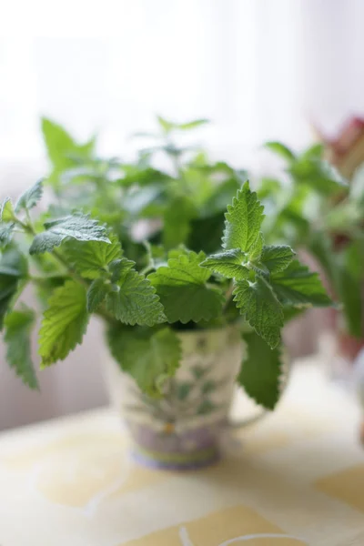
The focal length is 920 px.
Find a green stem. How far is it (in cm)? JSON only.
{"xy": [66, 267], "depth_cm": 53.9}
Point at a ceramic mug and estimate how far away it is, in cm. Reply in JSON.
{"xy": [184, 402], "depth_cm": 57.1}
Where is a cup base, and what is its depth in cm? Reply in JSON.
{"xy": [176, 459], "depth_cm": 59.6}
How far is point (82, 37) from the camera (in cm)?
77.2
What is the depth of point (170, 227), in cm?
58.1
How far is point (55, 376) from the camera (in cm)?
77.4
